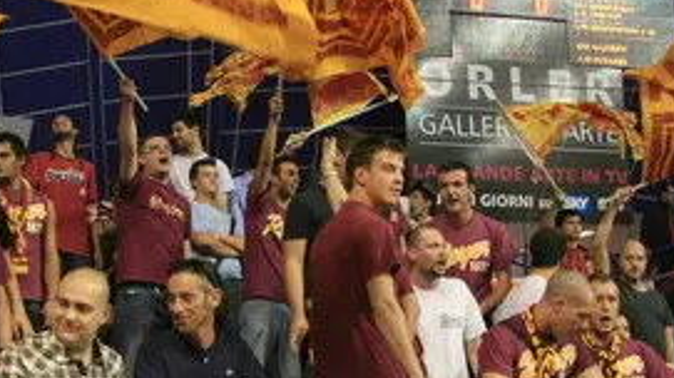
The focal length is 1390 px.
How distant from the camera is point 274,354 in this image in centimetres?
859

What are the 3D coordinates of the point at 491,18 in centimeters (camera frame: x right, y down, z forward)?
(177, -197, 1639)

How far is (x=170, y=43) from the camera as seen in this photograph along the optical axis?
18.7 meters

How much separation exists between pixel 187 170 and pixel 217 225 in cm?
151

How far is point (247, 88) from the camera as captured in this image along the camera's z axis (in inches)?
427

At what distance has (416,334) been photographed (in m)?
7.58

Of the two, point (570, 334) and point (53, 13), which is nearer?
point (570, 334)

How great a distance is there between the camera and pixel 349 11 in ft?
24.8

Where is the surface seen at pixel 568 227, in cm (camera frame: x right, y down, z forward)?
(190, 32, 1171)

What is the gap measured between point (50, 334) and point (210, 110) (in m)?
13.6

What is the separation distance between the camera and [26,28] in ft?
57.7

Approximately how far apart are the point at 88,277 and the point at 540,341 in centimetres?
230

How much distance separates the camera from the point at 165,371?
5630 millimetres

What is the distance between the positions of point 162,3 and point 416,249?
118 inches

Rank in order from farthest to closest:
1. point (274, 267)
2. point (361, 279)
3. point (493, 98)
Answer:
point (493, 98) > point (274, 267) > point (361, 279)

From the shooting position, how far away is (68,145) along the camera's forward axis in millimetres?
11030

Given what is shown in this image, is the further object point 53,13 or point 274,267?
point 53,13

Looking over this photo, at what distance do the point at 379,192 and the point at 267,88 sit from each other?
1278 cm

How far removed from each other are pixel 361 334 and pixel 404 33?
1.91m

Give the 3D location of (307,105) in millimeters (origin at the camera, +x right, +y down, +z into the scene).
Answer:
(-408, -1123, 18820)

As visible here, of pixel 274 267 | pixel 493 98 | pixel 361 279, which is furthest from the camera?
pixel 493 98

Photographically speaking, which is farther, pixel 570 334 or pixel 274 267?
pixel 274 267

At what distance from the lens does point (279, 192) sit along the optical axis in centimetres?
986
